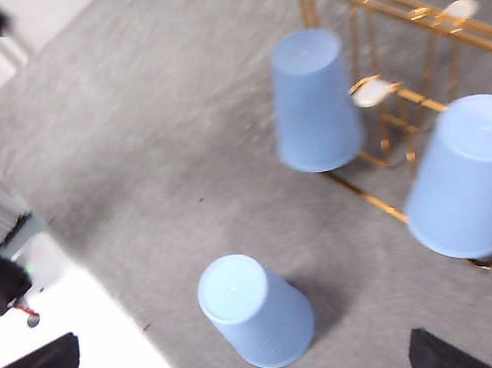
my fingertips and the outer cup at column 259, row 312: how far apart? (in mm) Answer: 203 mm.
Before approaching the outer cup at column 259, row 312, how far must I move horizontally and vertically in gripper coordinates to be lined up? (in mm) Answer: Right 11 mm and down 96 mm.
